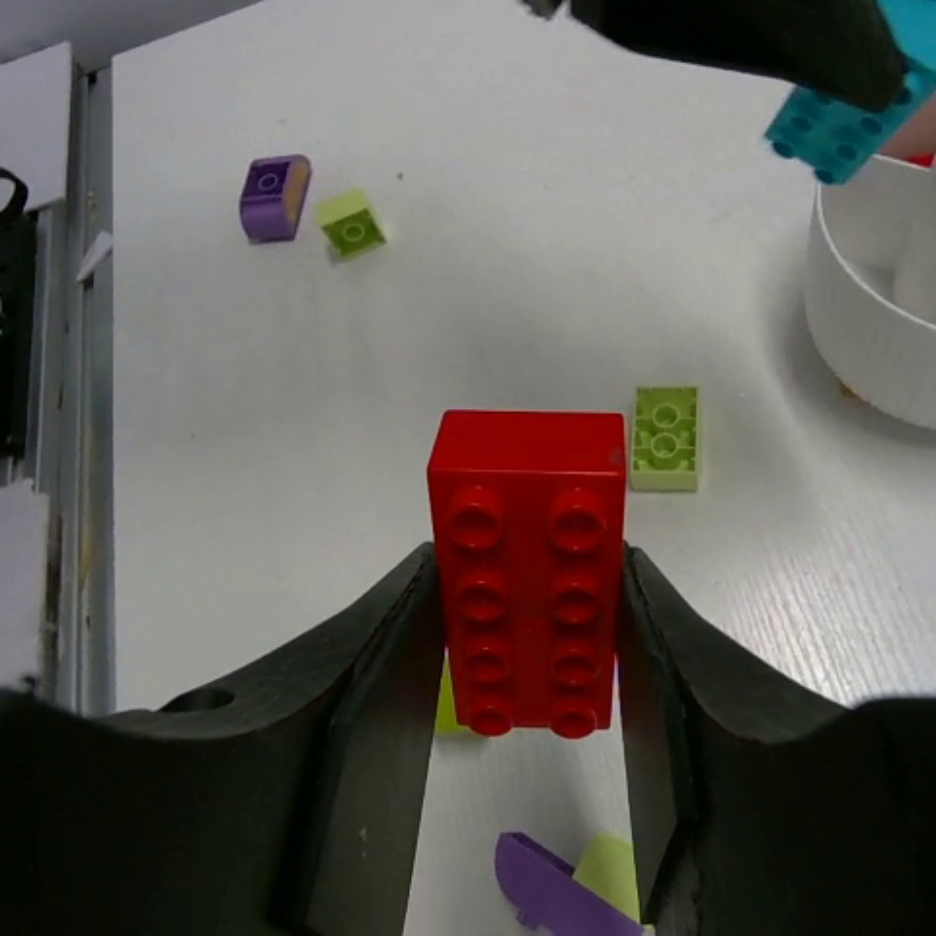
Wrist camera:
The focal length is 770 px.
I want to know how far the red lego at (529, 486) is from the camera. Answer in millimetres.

It's roughly 120 millimetres from the lens.

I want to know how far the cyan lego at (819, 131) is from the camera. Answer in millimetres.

It's roughly 218 millimetres from the lens.

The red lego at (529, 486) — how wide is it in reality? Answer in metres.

0.030 metres, roughly.

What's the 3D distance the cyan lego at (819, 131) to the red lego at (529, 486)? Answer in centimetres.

Straight line: 16.1 centimetres.

